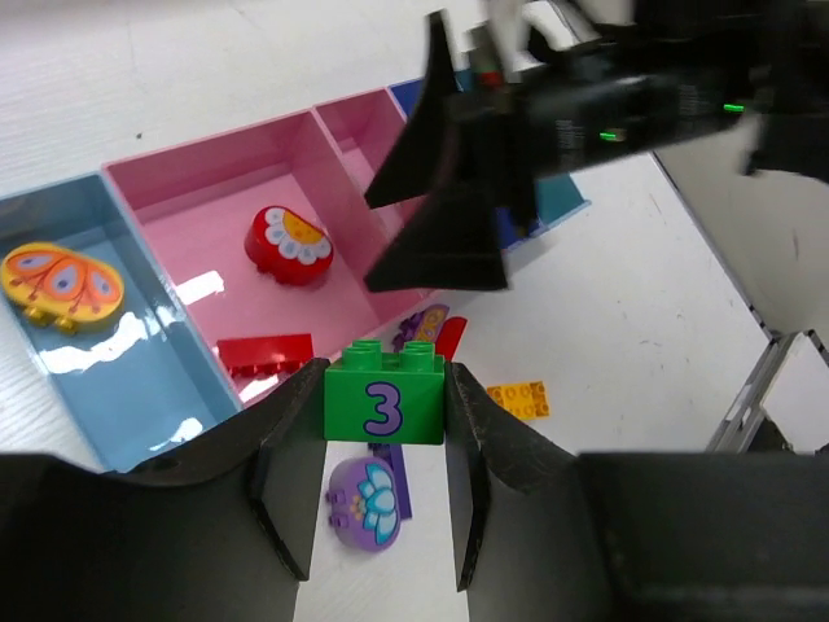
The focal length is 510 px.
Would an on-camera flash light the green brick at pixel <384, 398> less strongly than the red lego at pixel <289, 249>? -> No.
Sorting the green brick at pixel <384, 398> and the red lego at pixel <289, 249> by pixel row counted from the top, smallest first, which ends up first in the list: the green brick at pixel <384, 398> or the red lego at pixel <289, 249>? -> The red lego.
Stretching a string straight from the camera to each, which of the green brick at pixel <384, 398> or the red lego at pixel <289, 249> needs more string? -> The red lego.
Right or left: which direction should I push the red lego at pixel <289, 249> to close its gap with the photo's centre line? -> Right.
